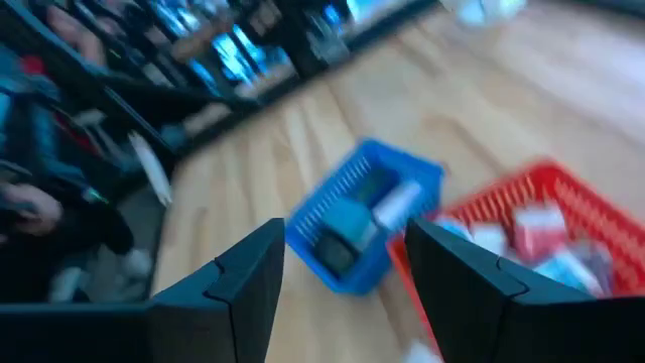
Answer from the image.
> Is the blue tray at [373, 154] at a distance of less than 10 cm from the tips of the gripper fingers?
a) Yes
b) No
b
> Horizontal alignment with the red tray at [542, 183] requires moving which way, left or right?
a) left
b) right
b
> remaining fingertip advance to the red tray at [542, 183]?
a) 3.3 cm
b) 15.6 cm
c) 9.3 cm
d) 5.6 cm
b
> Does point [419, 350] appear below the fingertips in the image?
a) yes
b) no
a
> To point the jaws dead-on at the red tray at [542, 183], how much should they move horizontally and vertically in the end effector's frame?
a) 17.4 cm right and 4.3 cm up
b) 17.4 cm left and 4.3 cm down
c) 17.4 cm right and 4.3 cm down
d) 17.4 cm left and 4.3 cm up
c
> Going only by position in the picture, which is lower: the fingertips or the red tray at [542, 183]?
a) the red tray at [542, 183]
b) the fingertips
b
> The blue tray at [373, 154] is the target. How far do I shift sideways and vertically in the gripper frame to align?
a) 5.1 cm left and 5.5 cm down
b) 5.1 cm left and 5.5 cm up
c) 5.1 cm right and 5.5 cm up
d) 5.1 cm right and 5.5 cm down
d
